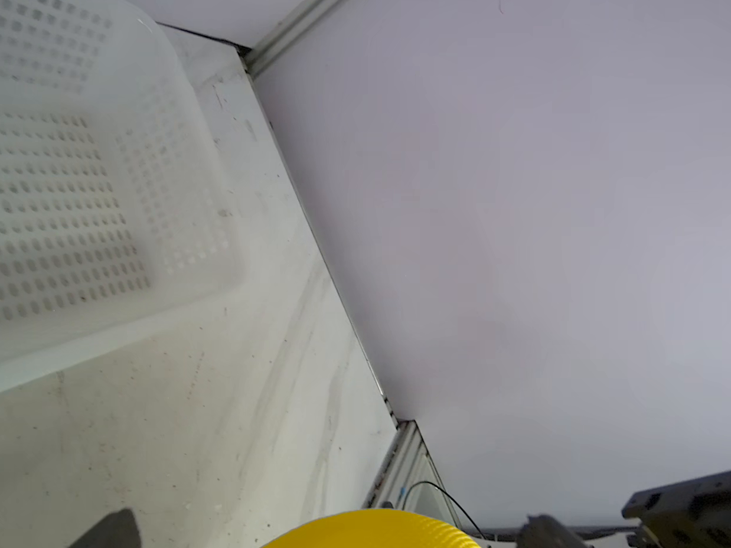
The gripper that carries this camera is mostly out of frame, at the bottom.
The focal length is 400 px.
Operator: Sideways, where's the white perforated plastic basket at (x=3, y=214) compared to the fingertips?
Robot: 0.267 m left
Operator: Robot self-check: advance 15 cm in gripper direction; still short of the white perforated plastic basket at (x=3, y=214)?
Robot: Yes
